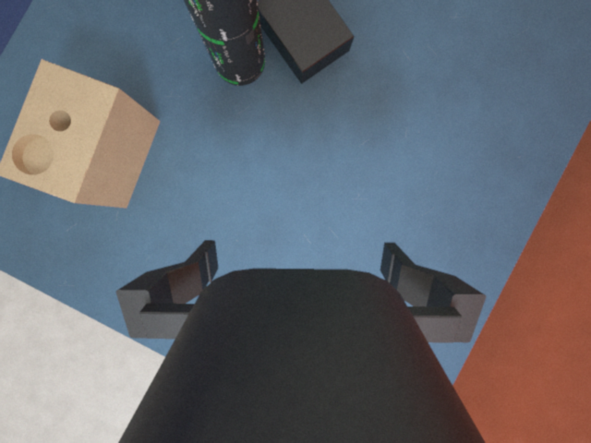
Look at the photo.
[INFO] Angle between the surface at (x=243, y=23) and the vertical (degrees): 0
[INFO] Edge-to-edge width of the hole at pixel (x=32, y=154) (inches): 1.3
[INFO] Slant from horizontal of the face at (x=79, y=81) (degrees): 0
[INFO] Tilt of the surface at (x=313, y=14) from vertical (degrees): 90
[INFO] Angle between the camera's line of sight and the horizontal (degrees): 88
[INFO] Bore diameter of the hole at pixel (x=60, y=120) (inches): 0.7
